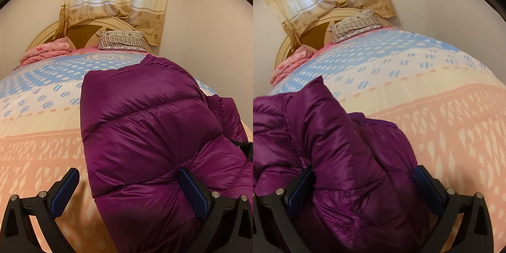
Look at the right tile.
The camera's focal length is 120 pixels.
[INFO] farther-by the spot at (381,50) vs the spot at (319,184): 29.7 cm
[INFO] straight-line distance the spot at (419,178) to the spot at (309,180): 9.2 cm
[INFO] depth to the jacket at (333,147): 8.1 cm
